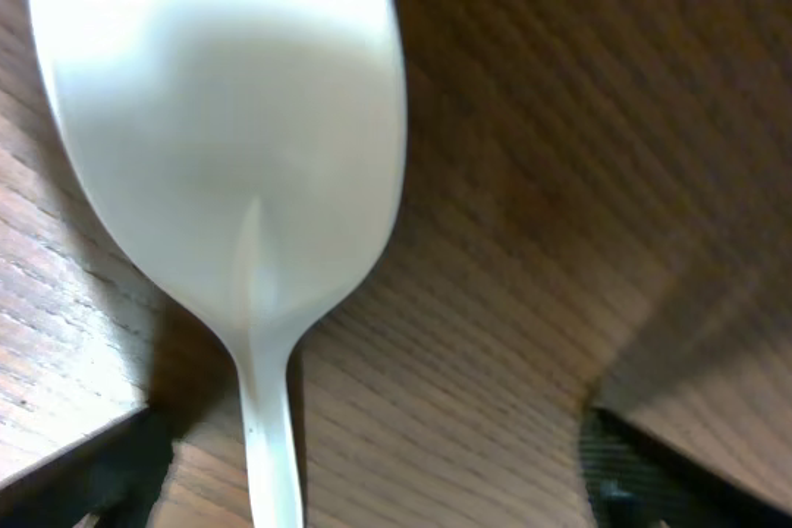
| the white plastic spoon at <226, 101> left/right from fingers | 14 millimetres left |
